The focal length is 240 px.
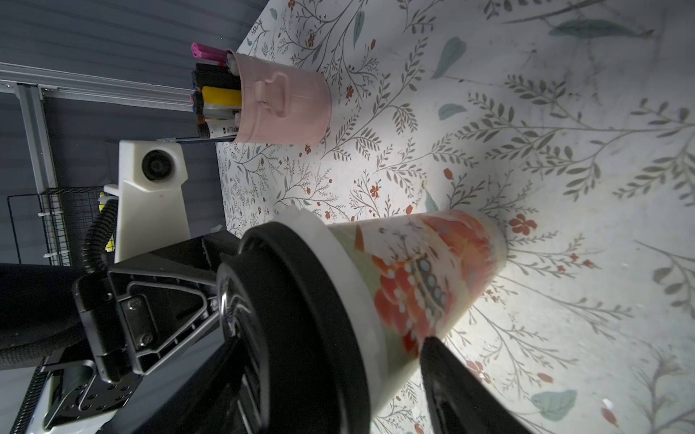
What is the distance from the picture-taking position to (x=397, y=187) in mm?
256

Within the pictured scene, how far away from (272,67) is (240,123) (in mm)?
70

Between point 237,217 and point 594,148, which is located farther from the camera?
point 237,217

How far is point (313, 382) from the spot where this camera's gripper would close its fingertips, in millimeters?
28

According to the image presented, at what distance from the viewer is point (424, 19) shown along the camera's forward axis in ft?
0.70

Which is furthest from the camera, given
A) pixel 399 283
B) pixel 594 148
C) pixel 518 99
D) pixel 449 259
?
pixel 518 99

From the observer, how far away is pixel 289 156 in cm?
42.1

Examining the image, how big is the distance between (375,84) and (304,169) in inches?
6.66

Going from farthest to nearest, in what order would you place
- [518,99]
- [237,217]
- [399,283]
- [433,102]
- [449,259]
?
1. [237,217]
2. [433,102]
3. [518,99]
4. [449,259]
5. [399,283]

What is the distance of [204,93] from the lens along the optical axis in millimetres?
240

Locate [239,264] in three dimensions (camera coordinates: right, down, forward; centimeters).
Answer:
(-3.3, 1.6, 8.1)

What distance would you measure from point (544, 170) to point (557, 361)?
124 millimetres

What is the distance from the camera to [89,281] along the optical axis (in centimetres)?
14.7

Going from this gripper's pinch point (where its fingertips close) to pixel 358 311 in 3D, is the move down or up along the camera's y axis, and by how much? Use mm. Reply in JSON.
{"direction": "up", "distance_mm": 21}

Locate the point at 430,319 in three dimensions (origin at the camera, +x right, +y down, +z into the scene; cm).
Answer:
(3.9, 4.1, 10.0)

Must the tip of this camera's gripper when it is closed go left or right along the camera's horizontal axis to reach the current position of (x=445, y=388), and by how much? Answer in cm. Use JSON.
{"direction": "right", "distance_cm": 3.5}

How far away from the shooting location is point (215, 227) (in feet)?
2.63

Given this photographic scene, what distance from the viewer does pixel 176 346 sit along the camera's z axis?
0.14 metres

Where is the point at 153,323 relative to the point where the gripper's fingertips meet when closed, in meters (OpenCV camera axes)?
(-0.107, 0.009, 0.046)

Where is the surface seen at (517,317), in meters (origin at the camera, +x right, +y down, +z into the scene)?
(0.137, 0.074, 0.184)

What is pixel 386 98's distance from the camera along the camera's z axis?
0.25 m

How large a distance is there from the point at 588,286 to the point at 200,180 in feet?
2.82

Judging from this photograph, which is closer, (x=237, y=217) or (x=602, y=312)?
(x=602, y=312)

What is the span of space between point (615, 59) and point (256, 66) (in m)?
0.28

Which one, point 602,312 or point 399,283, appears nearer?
point 399,283

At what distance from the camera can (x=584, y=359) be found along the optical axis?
15.8cm

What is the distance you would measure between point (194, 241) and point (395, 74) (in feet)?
0.75
